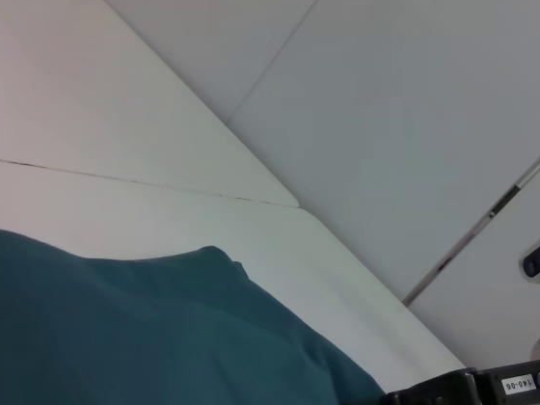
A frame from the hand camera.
the point at (x=158, y=156) distance from lens (cm) ... 60.5
closer: the point at (x=76, y=175) or the point at (x=189, y=12) ... point at (x=76, y=175)
camera depth of the point at (x=59, y=183) (cm) ... 42.5
closest between the point at (x=10, y=396) and the point at (x=492, y=155) ... point at (x=10, y=396)
the point at (x=253, y=259) observed depth (cm) ... 54.9
the point at (x=10, y=396) / the point at (x=189, y=12) distance (cm) ... 82.0
